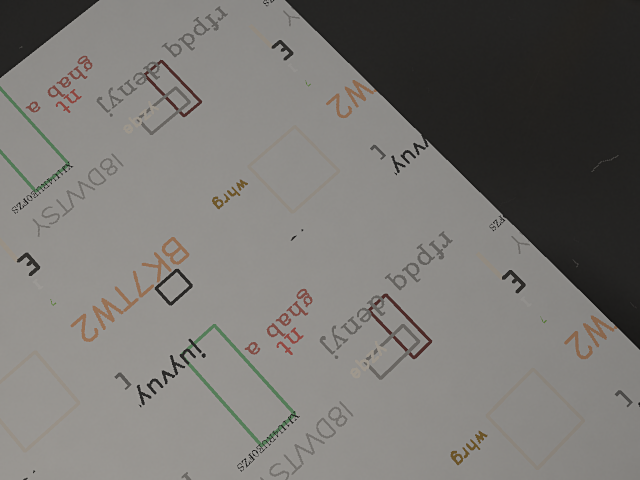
- the point at (132, 146) camera depth (metres): 0.31
- Euclidean distance the point at (404, 199) to the point at (3, 275) (metres): 0.16
- distance between the point at (212, 137) and the point at (169, 412) (metres): 0.11
- direct distance the point at (575, 332)–the point at (132, 146) (metres): 0.19
- the point at (212, 137) depth (from camera) (metres): 0.31
- the point at (169, 412) z-depth (metres): 0.29
- the point at (339, 128) distance to camera (metres): 0.31
